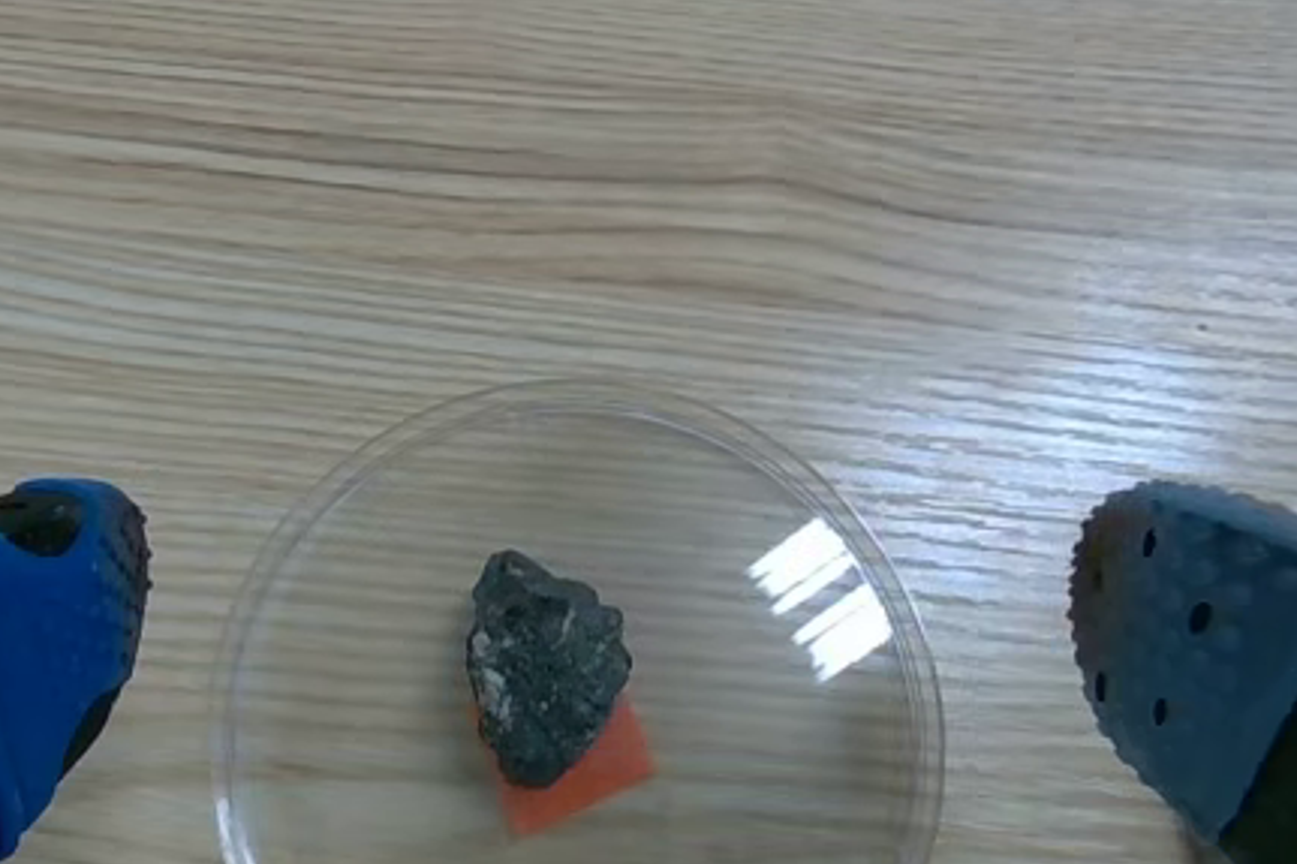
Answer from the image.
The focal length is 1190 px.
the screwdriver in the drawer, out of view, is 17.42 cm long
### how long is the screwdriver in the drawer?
17.42 cm

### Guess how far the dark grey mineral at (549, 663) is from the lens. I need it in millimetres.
From the lens, the dark grey mineral at (549, 663) is about 155 mm away.

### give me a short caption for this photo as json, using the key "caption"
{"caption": "a rough dark rock and a clear round dish on a wood-grain table, between two gripper fingers"}

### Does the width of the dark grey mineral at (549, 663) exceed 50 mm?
no

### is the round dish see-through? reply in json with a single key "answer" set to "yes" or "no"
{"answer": "yes"}

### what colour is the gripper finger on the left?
bright blue

